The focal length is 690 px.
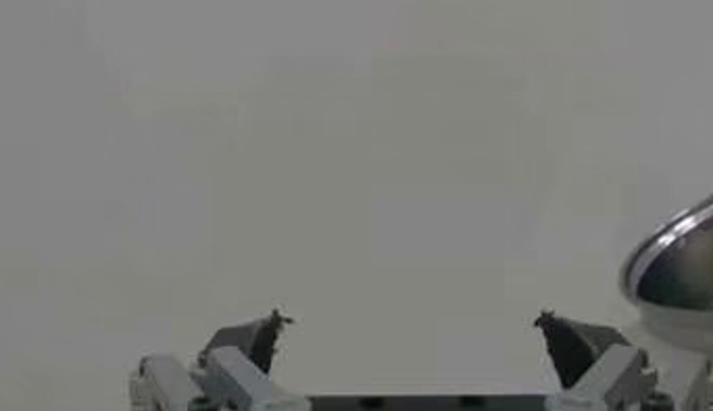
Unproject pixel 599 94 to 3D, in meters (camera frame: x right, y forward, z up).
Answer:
(0.221, 0.614, 0.101)

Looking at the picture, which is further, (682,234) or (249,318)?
(249,318)

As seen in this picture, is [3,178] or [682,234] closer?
[682,234]

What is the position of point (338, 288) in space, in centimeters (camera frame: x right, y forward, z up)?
(-1.5, 61.3, -7.3)

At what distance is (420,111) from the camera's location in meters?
0.608

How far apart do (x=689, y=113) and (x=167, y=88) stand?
0.470 metres

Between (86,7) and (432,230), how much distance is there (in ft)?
1.172

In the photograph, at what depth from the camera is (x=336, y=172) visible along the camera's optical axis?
0.607 m

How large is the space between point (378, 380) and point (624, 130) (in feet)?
1.042

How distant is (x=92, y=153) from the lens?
0.591 m

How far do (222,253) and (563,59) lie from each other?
0.351 m

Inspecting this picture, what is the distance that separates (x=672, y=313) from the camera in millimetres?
311

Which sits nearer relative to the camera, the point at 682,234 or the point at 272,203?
the point at 682,234

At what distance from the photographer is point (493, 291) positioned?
0.621 meters

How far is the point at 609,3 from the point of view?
1.999ft

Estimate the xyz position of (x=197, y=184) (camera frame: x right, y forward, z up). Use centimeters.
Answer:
(-13.8, 59.9, 1.9)

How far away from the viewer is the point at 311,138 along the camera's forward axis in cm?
60.4

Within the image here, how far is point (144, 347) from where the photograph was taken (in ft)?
1.980

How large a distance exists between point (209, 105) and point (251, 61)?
0.053m

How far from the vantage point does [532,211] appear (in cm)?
61.8

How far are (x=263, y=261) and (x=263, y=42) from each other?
191mm
